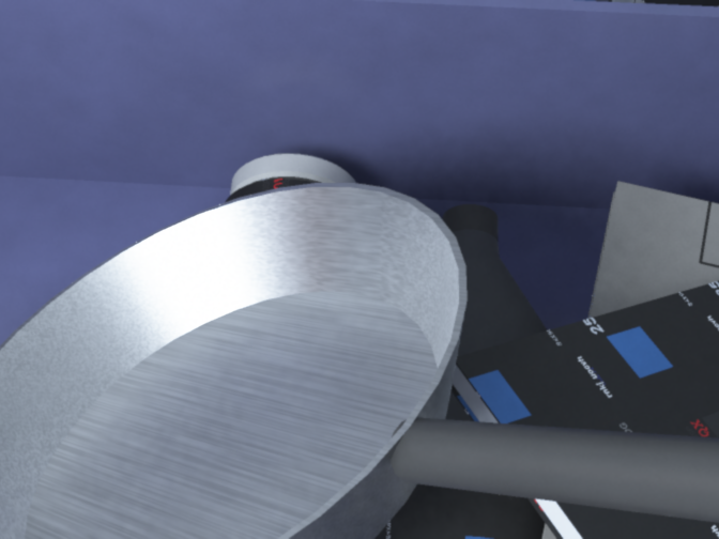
Prompt: Which one is less deep in the scene, pixel column 376, row 288 or pixel column 525, row 233? Return JSON.
Response: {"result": "pixel column 376, row 288"}

Prompt: What's the camera's distance to pixel column 161, row 399? Measure in millimeters. Return JSON.
Response: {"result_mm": 560}

Prompt: How far does pixel column 123, row 431 lie from the point of view of this shot? Measure in millimeters. Return JSON.
Response: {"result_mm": 552}

